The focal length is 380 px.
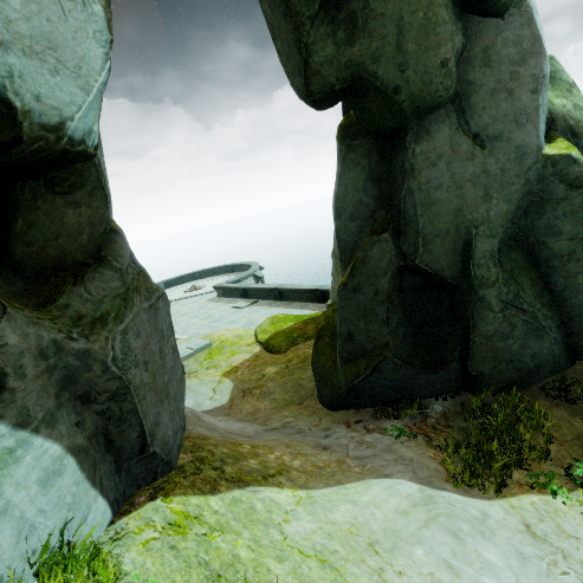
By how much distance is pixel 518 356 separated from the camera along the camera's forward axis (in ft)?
25.7

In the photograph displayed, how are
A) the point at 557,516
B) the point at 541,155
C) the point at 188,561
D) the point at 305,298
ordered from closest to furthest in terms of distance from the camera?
the point at 188,561 → the point at 557,516 → the point at 541,155 → the point at 305,298

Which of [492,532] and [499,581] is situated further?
[492,532]

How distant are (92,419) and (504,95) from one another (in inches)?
330

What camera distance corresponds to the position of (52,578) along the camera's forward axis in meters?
2.78

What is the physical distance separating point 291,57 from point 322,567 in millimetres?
7752

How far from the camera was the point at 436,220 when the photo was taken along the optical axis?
24.0ft

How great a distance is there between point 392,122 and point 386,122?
13 centimetres

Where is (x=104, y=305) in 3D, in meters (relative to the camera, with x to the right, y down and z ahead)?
(-1.95, 0.14, 4.09)

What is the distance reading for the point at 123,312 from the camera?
4.20 m

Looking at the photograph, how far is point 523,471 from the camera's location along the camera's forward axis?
639 cm

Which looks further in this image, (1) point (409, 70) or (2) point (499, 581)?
(1) point (409, 70)

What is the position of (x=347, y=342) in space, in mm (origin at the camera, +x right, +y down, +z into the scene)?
(1299, 1144, 8691)

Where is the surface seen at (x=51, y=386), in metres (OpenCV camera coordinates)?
(-2.06, 0.81, 3.42)

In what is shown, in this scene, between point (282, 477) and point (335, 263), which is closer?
point (282, 477)

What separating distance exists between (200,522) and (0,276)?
3005mm

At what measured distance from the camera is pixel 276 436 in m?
7.73

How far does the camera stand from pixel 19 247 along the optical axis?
349 centimetres

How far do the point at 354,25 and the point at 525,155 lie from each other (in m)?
4.09

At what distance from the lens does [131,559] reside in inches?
133

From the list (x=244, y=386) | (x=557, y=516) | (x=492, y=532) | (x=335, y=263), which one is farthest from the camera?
(x=335, y=263)

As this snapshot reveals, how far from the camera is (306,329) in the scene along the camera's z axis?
15.0 meters

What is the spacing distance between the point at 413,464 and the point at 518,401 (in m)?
3.13
